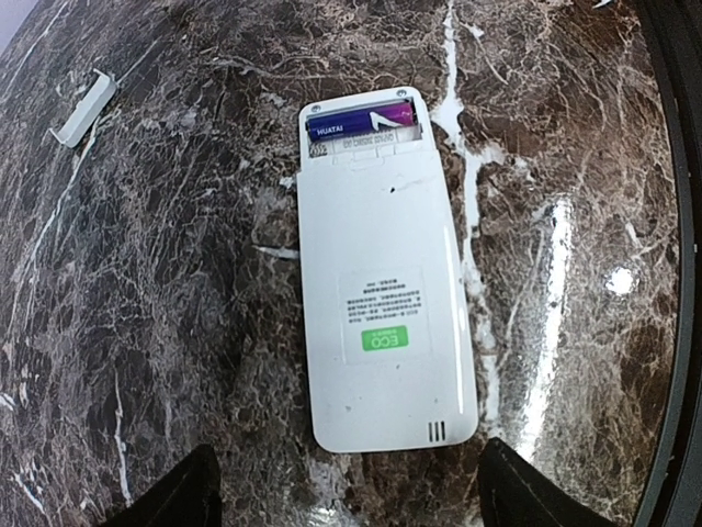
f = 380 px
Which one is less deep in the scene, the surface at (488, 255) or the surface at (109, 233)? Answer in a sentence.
The closer one is the surface at (488, 255).
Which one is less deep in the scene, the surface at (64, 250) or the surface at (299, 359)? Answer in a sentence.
The closer one is the surface at (299, 359).
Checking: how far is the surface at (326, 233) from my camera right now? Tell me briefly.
131 mm from the camera.
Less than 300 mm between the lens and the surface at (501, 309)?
Yep
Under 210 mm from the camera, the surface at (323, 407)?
Yep
